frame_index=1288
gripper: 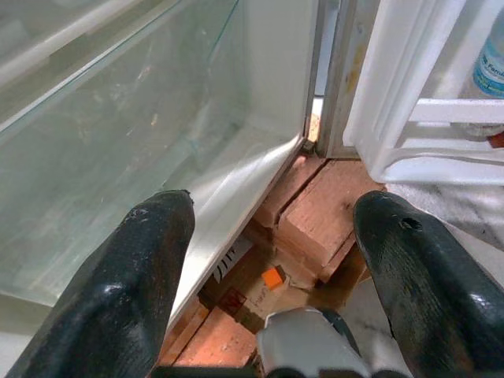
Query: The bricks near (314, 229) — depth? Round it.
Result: 44 cm
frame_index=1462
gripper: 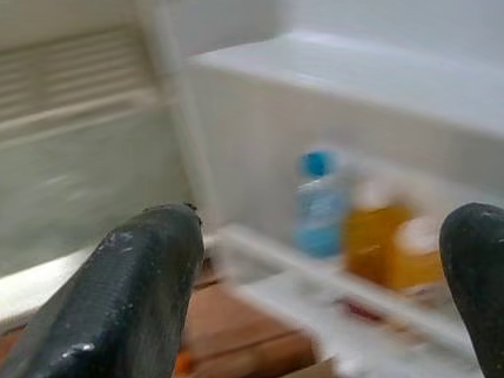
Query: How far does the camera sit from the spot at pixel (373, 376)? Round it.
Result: 83 cm
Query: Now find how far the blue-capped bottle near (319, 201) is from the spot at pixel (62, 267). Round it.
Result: 50 cm
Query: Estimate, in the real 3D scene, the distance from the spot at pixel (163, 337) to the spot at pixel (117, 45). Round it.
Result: 80 cm
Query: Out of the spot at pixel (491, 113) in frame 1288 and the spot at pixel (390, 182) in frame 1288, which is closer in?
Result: the spot at pixel (491, 113) in frame 1288
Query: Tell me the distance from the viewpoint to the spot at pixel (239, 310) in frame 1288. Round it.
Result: 57 cm
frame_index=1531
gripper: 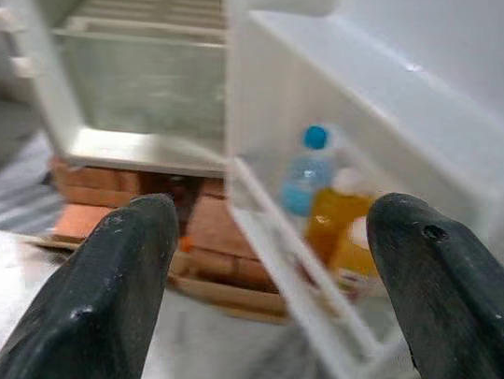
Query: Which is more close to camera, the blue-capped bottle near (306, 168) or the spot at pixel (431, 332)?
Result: the spot at pixel (431, 332)
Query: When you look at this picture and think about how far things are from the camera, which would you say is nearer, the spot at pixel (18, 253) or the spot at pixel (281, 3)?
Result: the spot at pixel (281, 3)
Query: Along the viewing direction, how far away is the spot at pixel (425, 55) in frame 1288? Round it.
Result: 25 cm
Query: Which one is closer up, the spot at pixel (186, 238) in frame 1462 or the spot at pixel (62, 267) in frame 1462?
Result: the spot at pixel (186, 238) in frame 1462
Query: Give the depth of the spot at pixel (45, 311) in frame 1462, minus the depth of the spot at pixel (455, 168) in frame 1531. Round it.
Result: -16 cm
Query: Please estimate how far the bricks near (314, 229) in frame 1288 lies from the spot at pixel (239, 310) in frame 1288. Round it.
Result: 23 cm
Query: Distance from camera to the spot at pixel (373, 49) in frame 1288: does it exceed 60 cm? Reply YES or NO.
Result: NO
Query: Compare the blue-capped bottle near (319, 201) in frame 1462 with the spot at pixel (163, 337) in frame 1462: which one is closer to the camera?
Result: the spot at pixel (163, 337) in frame 1462
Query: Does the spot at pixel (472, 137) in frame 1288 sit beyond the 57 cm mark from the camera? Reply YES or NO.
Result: NO
